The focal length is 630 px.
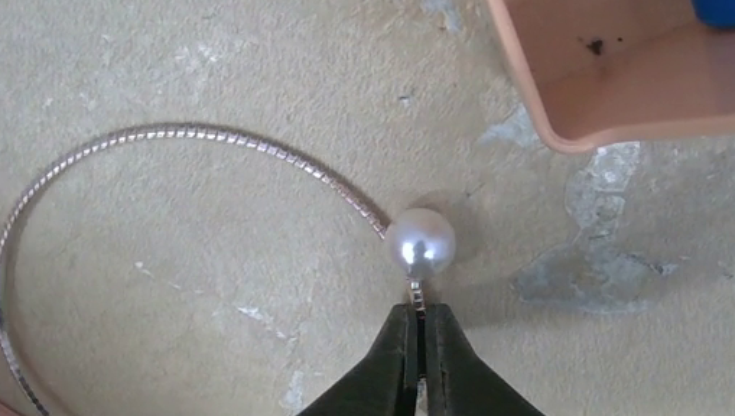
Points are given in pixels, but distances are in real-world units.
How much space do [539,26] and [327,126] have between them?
0.157 ft

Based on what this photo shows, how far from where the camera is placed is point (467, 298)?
148mm

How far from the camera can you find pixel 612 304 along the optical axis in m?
0.144

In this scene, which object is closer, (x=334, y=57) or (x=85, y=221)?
(x=334, y=57)

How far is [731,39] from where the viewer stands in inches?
3.80

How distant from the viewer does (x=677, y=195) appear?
133 mm

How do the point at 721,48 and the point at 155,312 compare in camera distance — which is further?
the point at 155,312

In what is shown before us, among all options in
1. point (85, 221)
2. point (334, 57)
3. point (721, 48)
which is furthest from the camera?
point (85, 221)

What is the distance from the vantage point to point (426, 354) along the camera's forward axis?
110mm

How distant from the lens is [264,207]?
145 millimetres

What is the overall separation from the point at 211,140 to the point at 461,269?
2.47 inches

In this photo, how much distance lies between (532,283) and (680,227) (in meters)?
0.036

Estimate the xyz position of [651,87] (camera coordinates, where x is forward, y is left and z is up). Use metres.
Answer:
(0.094, -0.044, 0.019)

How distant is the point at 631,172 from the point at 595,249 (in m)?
0.019

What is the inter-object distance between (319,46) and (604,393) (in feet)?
0.356

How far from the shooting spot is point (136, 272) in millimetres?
155

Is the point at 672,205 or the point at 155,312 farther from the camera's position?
the point at 155,312

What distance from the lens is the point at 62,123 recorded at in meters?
0.144

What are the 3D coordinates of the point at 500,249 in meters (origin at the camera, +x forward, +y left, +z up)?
(0.142, -0.031, -0.010)

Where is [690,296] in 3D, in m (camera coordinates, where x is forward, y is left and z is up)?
(0.141, -0.077, -0.021)

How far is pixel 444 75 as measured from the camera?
13.0 cm

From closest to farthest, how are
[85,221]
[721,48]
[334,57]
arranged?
[721,48], [334,57], [85,221]

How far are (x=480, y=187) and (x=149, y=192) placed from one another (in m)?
0.075
